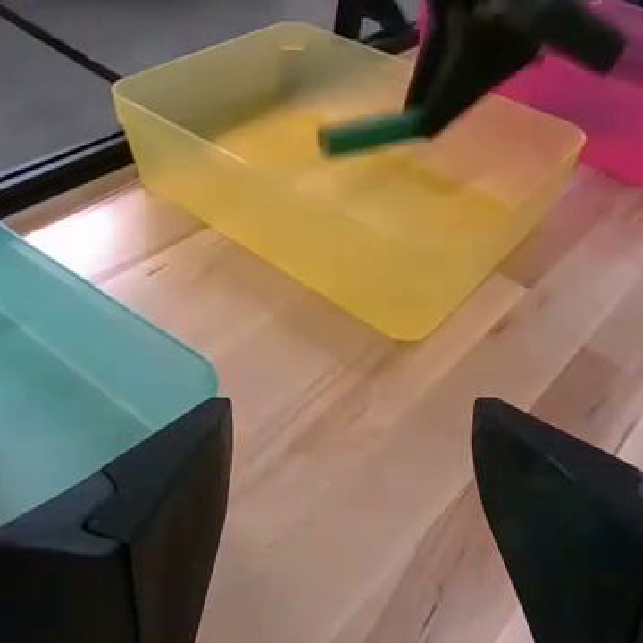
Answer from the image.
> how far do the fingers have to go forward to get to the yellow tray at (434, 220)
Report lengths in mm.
Estimated 303 millimeters.
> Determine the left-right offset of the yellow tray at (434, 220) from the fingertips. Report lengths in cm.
7.7 centimeters right or so.
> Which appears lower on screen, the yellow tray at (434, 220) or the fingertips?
The fingertips are lower in the image.
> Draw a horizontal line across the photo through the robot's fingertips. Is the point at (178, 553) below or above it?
The point at (178, 553) appears below the robot's fingertips in the photo.
